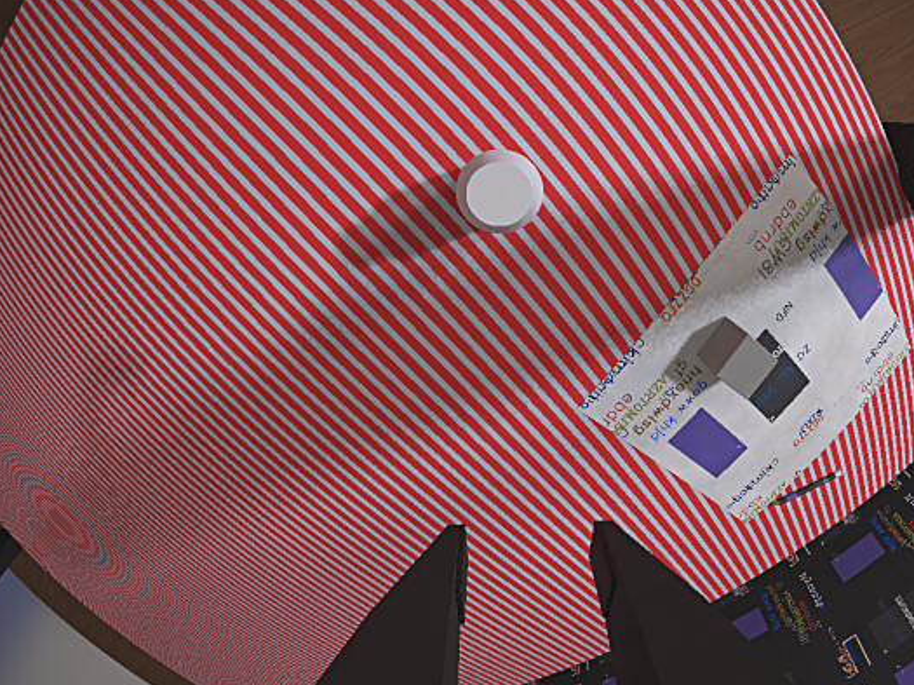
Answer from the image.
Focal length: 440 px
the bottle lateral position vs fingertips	Left by 0.8 cm.
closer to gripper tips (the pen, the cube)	The cube.
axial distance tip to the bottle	10.5 cm.
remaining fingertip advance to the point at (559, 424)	22.8 cm.
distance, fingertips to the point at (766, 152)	32.8 cm.
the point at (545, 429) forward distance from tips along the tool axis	22.8 cm.
